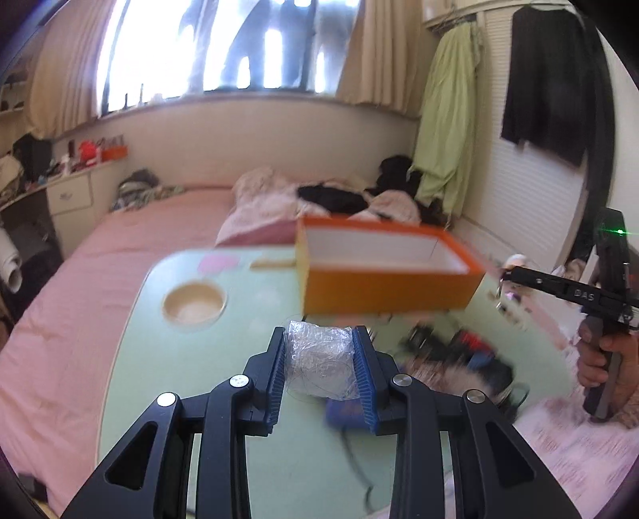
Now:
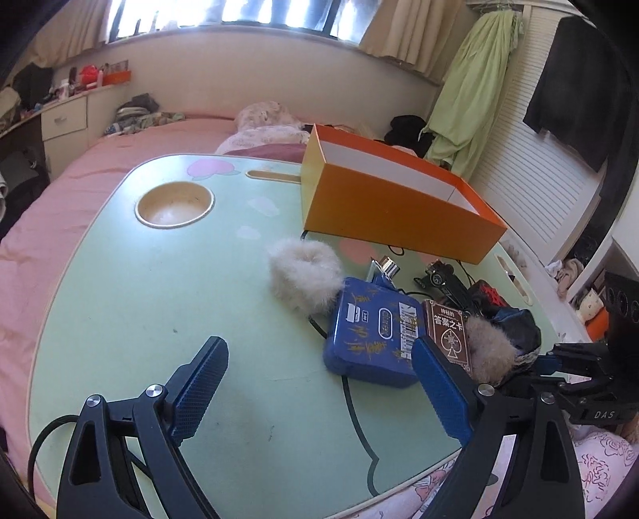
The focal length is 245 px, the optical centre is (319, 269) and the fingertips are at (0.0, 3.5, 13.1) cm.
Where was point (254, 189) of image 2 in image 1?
[258, 283]
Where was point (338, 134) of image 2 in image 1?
[323, 221]
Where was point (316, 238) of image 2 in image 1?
[314, 321]
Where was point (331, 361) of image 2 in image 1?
[331, 420]
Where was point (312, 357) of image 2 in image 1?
[316, 420]
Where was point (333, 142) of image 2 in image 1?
[319, 228]
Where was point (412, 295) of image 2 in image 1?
[397, 355]
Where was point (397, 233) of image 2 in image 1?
[384, 303]
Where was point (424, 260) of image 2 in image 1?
[410, 320]
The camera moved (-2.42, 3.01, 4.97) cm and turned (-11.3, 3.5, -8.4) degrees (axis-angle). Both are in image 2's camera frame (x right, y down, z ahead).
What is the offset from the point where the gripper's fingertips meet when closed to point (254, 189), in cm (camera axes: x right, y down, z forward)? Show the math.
In image 1: (258, 283)
Lens distortion: too large to triangulate
Estimated depth ≈ 24.8 cm
Right of the camera ≈ -7.0 cm
Down from the camera ≈ -8.6 cm
From the fingertips = (right, down, depth) - fingertips = (-7.0, -8.6, 24.8) - (0.0, 3.5, 13.1) = (-7.0, -12.1, 11.7) cm
Between the fingers? no
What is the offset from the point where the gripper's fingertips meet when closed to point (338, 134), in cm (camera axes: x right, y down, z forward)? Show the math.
In image 1: (323, 221)
Lens distortion: too large to triangulate
Estimated depth ≈ 27.2 cm
Right of the camera ≈ 2.4 cm
Down from the camera ≈ -16.9 cm
From the fingertips = (right, down, depth) - fingertips = (2.4, -16.9, 27.2) - (0.0, 3.5, 13.1) = (2.4, -20.4, 14.1) cm
Between the fingers? no
